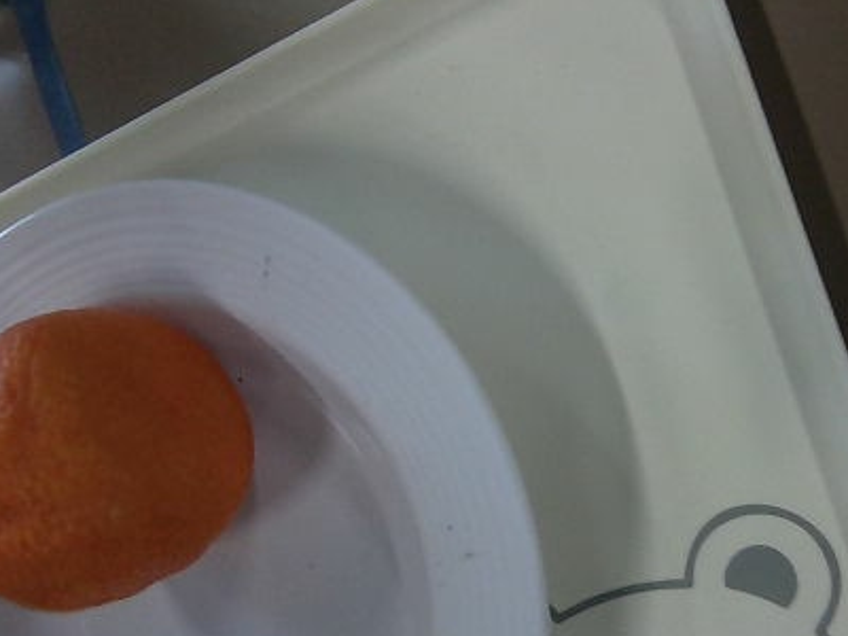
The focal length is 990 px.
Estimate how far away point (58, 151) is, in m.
0.31
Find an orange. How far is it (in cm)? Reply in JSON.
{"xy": [85, 450], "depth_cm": 21.5}
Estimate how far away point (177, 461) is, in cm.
22.7
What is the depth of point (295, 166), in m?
0.28
